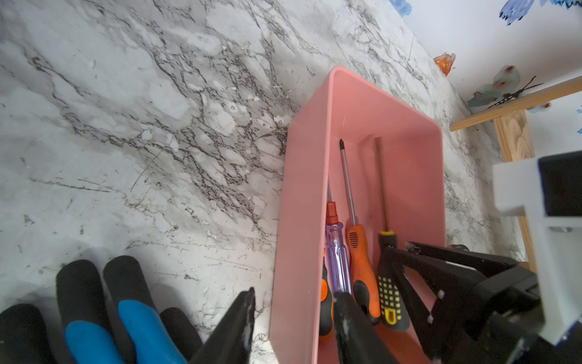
Checking alignment with the black-and-orange screwdriver @ x=364, y=286: does the arm go left or right?
My answer: right.
Checking alignment with the salmon-pink storage box @ x=350, y=111: does the arm go left or right?
My answer: right.
What up/down adjustment of the end effector, in its own frame, centers it on the salmon-pink storage box @ x=350, y=111?
0.059 metres up in the wrist view.
How far must you still advance to be level with the salmon-pink storage box @ x=350, y=111?
0.140 metres or so.
